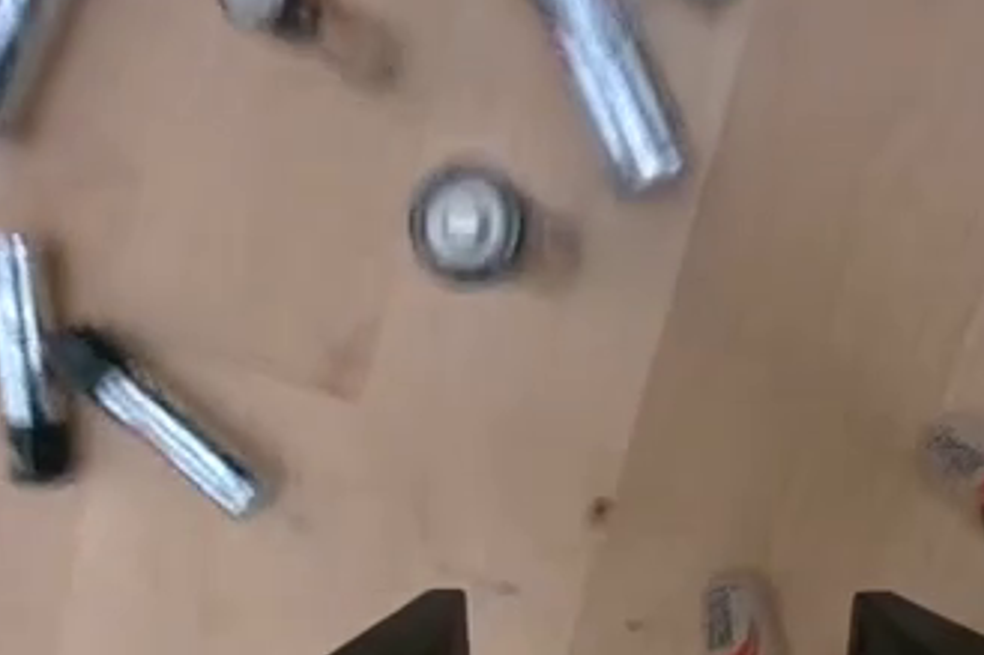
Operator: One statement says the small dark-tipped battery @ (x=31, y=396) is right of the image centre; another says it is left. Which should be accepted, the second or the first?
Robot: the second
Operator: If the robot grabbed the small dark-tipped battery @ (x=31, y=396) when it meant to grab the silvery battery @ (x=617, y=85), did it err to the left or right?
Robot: left
